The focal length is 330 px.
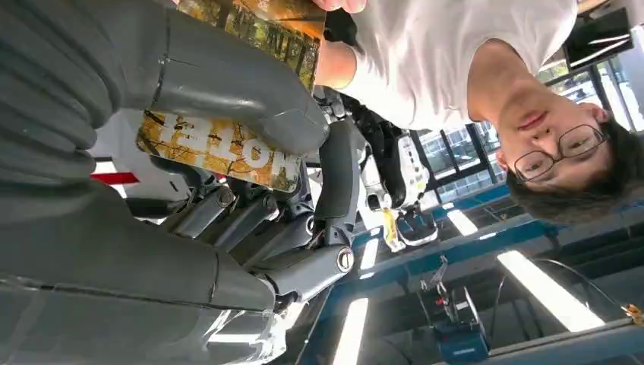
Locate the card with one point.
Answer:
(228, 147)

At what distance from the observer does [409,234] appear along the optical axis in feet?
6.544

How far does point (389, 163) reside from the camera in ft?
6.031

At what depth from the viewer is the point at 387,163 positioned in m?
1.839
